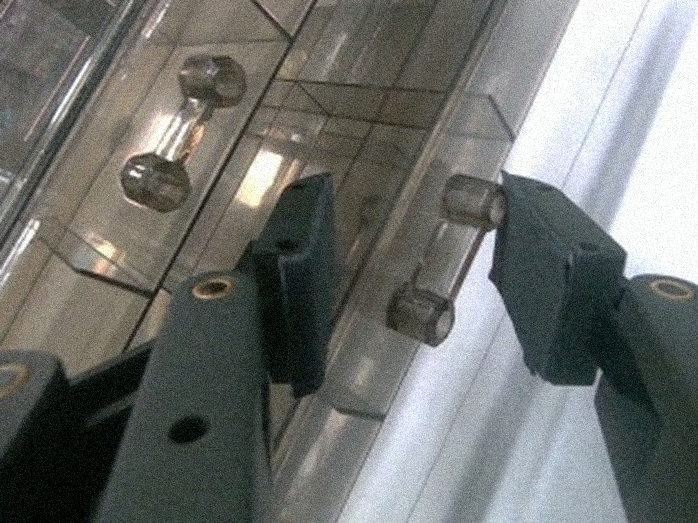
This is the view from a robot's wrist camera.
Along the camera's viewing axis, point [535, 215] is 92 mm out.
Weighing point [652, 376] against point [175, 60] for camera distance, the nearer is point [652, 376].
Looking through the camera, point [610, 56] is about 144 mm away.
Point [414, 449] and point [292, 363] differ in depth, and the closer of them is point [292, 363].
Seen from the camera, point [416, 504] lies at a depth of 132 mm.
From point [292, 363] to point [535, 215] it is 55 mm.
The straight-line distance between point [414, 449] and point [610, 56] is 135 mm.
